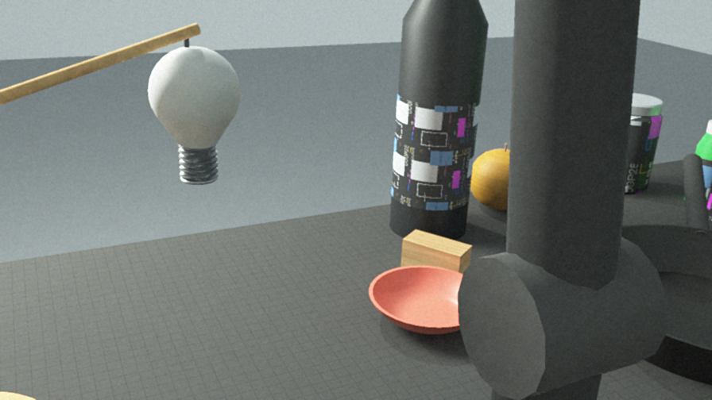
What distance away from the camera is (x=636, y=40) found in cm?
33.9

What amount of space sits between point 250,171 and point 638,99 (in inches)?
81.82

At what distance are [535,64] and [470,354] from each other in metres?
0.168

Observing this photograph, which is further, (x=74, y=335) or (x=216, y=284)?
(x=216, y=284)

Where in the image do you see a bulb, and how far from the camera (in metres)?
[195,106], 0.426 metres

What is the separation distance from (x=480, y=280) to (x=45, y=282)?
1.497ft

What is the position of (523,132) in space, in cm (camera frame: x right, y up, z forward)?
(8.4, 3.4, 35.2)

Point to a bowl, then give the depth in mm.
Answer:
(419, 298), 652 mm

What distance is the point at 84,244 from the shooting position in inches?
85.72

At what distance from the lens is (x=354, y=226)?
31.55 inches

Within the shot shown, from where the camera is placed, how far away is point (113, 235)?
2246 millimetres

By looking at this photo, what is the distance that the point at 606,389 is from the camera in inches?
21.45

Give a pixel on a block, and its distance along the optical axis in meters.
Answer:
(435, 251), 0.671 meters

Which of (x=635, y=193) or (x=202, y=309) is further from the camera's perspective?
(x=635, y=193)

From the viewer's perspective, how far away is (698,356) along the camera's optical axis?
0.533 metres

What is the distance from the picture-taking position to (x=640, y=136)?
88.9cm

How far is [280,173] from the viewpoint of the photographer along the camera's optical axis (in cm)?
281.6

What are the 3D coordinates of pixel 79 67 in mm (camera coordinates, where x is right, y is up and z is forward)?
(-159, 76, 403)

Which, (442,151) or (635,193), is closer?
(442,151)

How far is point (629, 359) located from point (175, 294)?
41.7 cm
